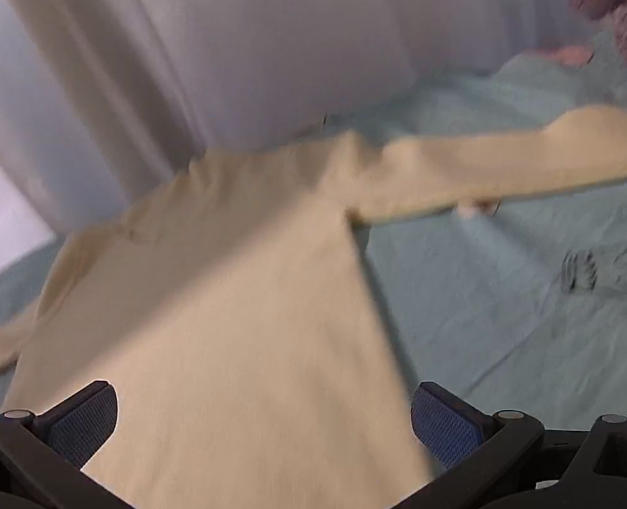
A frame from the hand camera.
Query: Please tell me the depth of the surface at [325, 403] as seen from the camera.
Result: The distance from the camera to the surface at [325, 403] is 25.0 cm.
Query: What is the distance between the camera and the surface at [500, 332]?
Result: In this image, the depth of the surface at [500, 332] is roughly 24.2 cm.
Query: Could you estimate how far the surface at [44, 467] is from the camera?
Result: In this image, the depth of the surface at [44, 467] is roughly 6.3 cm.
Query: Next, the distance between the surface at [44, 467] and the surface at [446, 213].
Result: Going straight from the surface at [44, 467] to the surface at [446, 213] covers 31.7 cm.
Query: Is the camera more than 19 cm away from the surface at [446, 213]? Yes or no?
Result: Yes
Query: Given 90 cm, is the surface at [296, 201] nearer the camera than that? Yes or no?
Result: Yes
